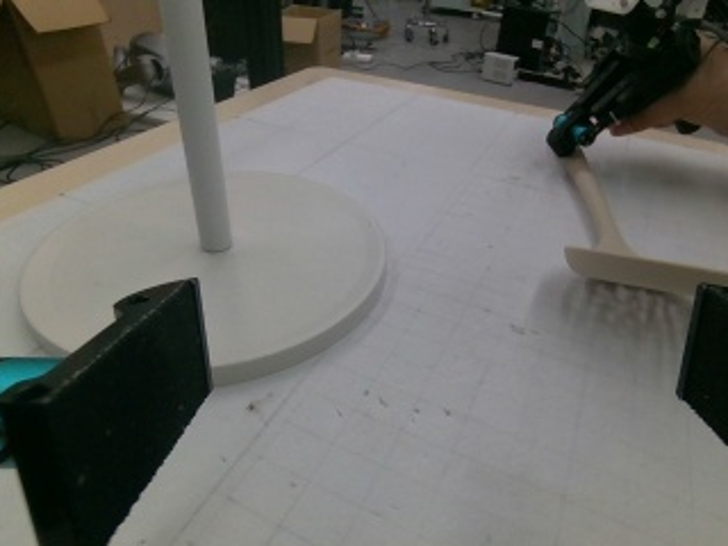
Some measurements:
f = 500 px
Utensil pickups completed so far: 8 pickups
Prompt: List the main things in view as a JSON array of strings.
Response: ["white round base with an upright pole", "beige utensil with a long handle", "black gripper fingers", "another black gripper", "part of a person's hand", "table with a white covering", "cardboard boxes", "cables"]

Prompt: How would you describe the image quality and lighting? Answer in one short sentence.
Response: The image is a bit soft and grainy, with dim, fairly even indoor lighting.

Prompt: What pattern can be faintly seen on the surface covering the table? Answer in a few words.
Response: A faint grid of lines

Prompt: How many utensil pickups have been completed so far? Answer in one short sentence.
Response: 8 pickups have been completed so far.

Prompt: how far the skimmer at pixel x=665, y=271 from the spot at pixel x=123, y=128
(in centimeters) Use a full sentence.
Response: As the crow flies, the skimmer at pixel x=665, y=271 to the spot at pixel x=123, y=128 is 226.4 cm.

